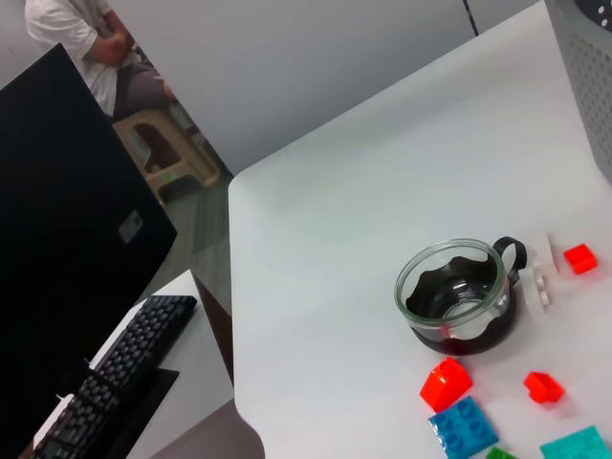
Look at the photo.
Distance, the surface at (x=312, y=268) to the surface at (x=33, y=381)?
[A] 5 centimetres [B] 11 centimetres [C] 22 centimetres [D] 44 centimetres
D
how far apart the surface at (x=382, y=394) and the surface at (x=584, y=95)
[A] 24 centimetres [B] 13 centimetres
A
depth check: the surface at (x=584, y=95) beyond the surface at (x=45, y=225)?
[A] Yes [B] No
B
